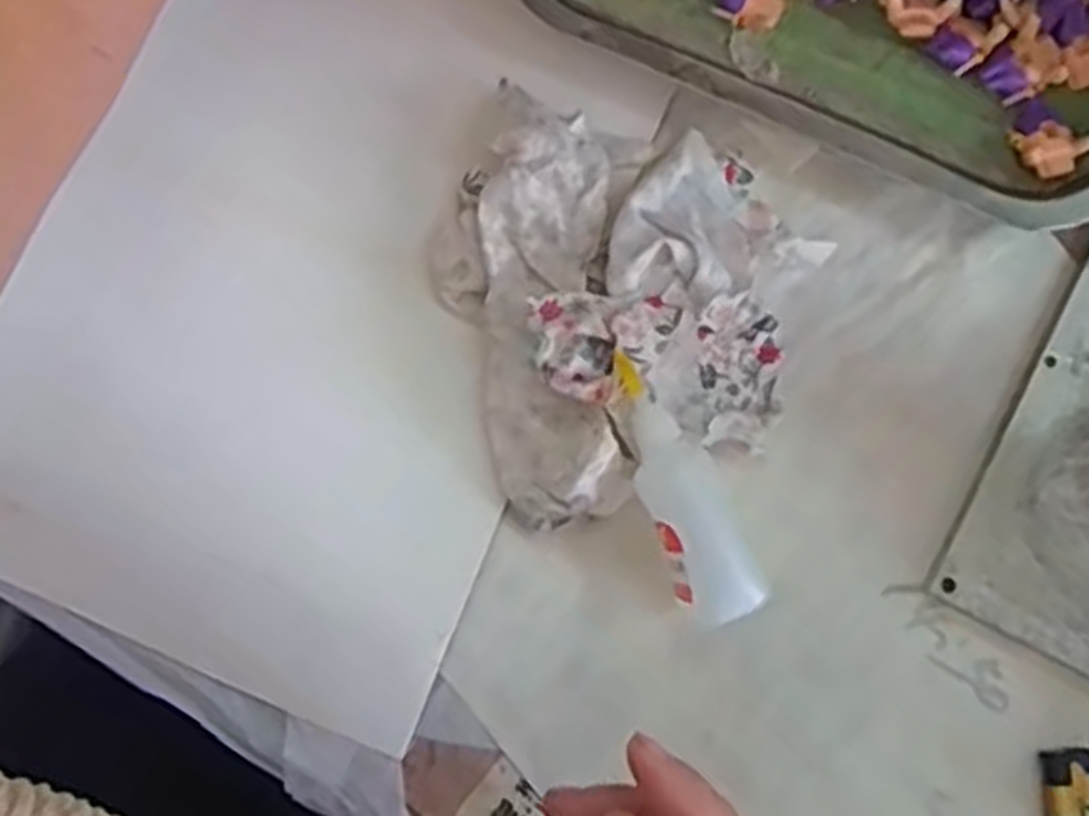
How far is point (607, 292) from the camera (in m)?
0.406
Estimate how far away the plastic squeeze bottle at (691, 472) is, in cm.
40.6
